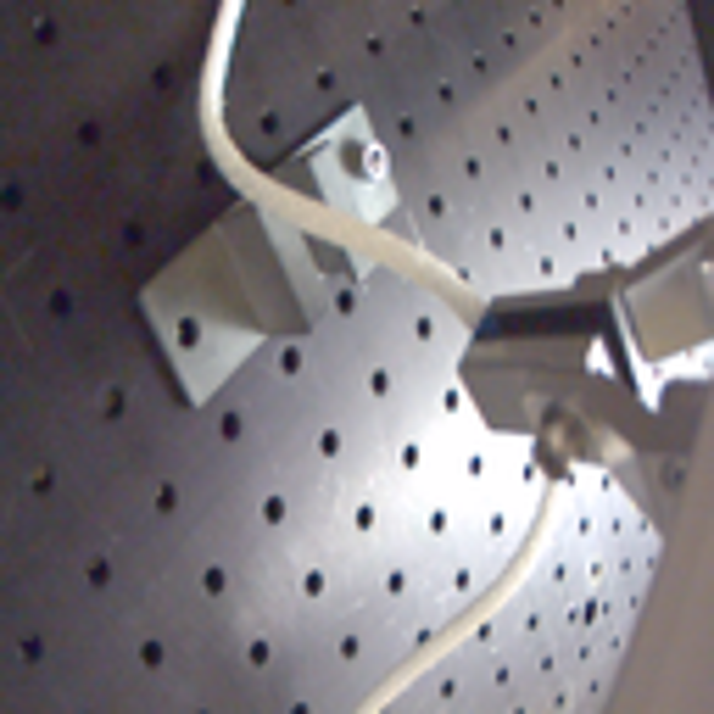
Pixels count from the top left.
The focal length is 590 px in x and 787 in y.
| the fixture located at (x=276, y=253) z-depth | 0.14 m |
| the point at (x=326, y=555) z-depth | 0.19 m |
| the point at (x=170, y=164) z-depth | 0.15 m |
